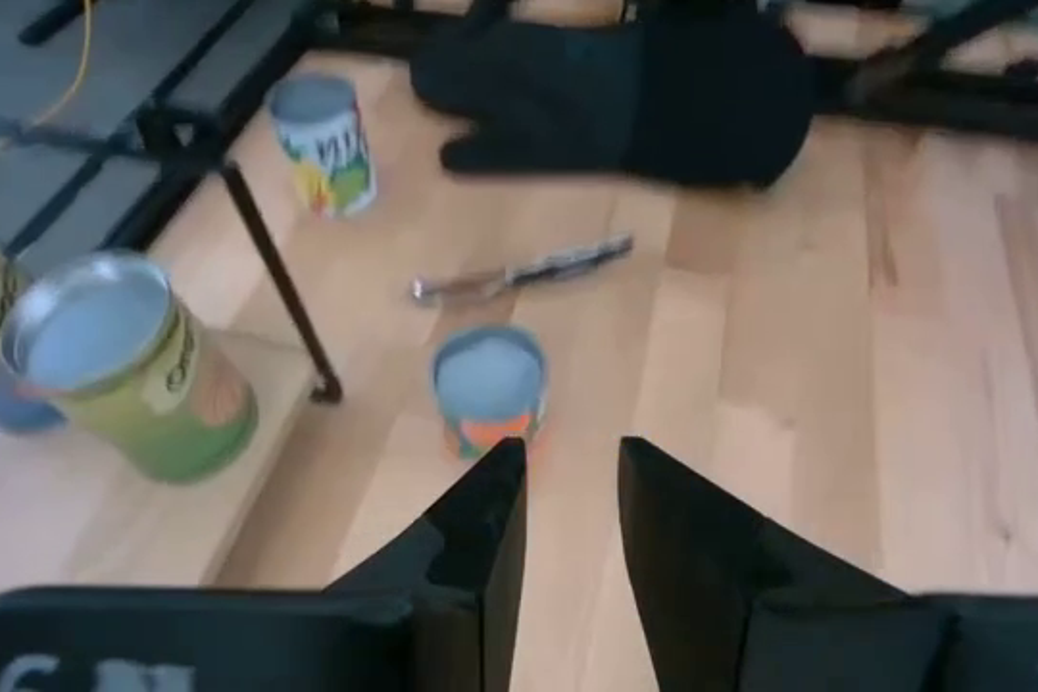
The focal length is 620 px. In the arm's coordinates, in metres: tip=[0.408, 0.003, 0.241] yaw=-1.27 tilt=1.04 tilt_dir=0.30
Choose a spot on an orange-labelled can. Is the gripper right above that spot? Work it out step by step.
Orange-labelled can: pixel (491, 385)
Spot straight below the gripper: below the image
Gap right in the image ≈ -0.022 m
Gap up in the image ≈ 0.146 m
Image right, in the arm's axes = (cos(yaw), sin(yaw)) = (cos(-1.27), sin(-1.27)) = (0.296, -0.955)
Image up, in the arm's axes = (-sin(yaw), cos(yaw)) = (0.955, 0.296)
Move = gap right × image right + gap up × image up = -0.022 × (0.296, -0.955) + 0.146 × (0.955, 0.296) = (0.133, 0.064) m
Target = tip + move = (0.408, 0.003) + (0.133, 0.064) = (0.541, 0.067) m
Distance to move = √(0.133² + 0.064²) = 0.148 m
Lined up (within 0.02 m)? 0.148 ≥ 0.02, so no
